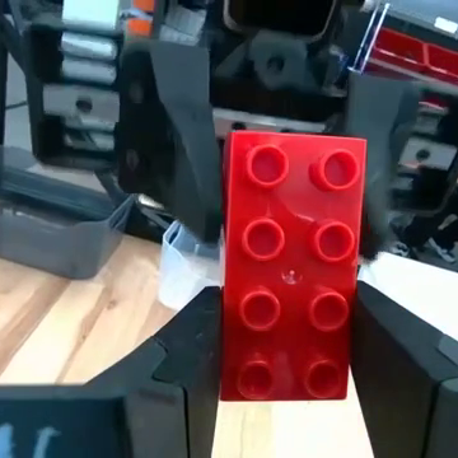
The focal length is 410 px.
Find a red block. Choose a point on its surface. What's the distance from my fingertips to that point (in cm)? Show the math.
Where the fingertips would meet: at (277, 302), depth: about 10.9 cm
Red block: at (293, 172), depth: about 9.1 cm
Forward = object depth - fingertip depth = 9.1 - 10.9 = -1.8 cm
Right of the fingertips: about 0.2 cm
Down from the fingertips: about -3.2 cm
Total distance = sqrt(forward^2 + right^2 + down^2) = sqrt((-1.8)^2 + 0.2^2 + (-3.2)^2) = 3.7 cm
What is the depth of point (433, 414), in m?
0.060
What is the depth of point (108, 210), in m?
0.549
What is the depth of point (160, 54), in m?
0.132
